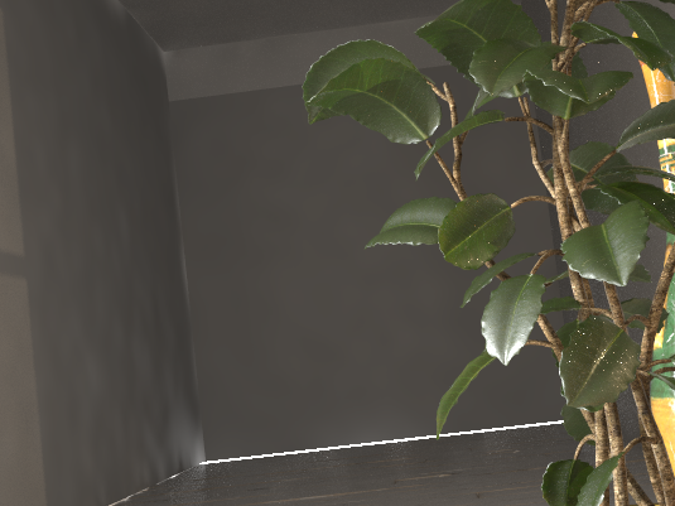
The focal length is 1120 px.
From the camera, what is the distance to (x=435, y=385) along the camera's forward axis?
7859 mm

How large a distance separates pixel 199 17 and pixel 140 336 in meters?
2.31

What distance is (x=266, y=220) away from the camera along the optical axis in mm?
8075

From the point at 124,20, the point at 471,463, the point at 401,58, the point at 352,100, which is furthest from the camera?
the point at 124,20

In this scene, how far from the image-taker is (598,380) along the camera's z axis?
1.34 m

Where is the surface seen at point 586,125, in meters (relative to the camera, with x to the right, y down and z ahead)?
(1.30, -0.67, 5.82)

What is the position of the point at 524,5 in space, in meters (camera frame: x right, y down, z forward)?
(1.32, -1.75, 7.86)

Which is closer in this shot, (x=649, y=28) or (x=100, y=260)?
(x=649, y=28)

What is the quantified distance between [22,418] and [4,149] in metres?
1.13

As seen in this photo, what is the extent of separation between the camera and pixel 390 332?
7.92 metres

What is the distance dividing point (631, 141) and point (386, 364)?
646 centimetres

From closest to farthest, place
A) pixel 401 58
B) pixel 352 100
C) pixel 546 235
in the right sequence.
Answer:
pixel 352 100
pixel 401 58
pixel 546 235

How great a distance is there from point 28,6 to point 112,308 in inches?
65.9

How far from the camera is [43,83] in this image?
5382 mm

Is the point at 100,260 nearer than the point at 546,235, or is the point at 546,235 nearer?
the point at 100,260

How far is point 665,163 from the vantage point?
6.84 feet

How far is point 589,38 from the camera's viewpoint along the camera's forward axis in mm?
1417

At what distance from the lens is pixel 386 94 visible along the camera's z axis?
1512 millimetres

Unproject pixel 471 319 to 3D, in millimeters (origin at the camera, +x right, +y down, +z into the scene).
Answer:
(948, 473, 7882)

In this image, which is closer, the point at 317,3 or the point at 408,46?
the point at 317,3

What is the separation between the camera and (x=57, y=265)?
17.2 ft

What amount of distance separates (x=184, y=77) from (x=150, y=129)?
85 cm

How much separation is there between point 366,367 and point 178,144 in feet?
6.97
